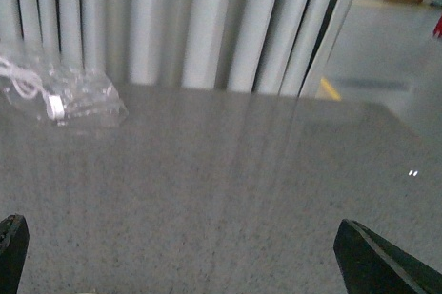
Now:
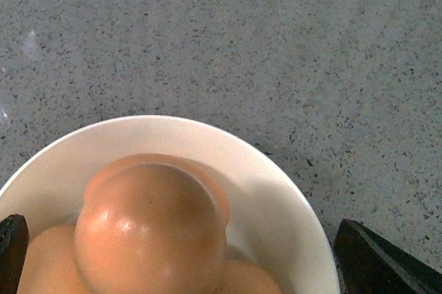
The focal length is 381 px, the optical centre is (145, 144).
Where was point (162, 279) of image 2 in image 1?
out of view
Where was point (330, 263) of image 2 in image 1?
out of view
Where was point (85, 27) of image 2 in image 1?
hidden
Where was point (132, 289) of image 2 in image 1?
out of view
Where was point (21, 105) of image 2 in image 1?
out of view
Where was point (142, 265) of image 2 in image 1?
out of view
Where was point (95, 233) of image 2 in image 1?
out of view
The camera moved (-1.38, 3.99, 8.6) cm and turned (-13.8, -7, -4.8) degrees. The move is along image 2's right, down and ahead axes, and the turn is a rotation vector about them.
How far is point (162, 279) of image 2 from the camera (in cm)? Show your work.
Same point in image 1: out of view, so can't triangulate
Estimated depth ≈ 9.0 cm
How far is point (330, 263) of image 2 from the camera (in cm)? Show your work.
Same point in image 1: out of view, so can't triangulate
Estimated depth ≈ 11.7 cm
